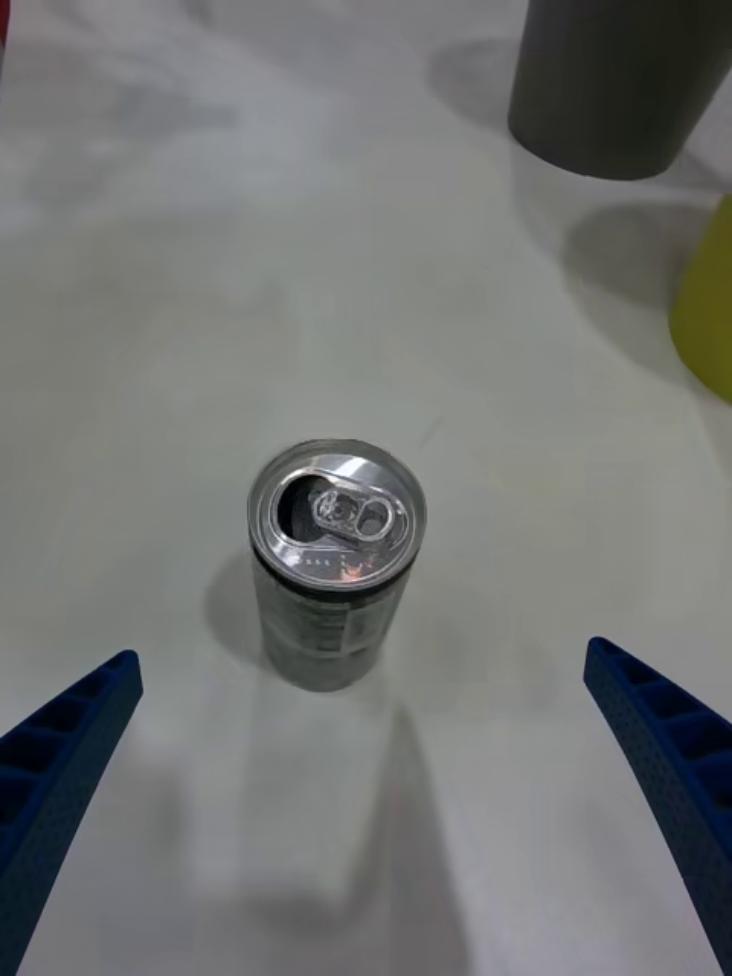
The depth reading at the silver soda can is 17.1 centimeters.
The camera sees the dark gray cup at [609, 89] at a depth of 44.5 centimeters.
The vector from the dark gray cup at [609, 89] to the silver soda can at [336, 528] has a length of 46.0 centimeters.
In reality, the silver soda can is 4.5 centimeters wide.
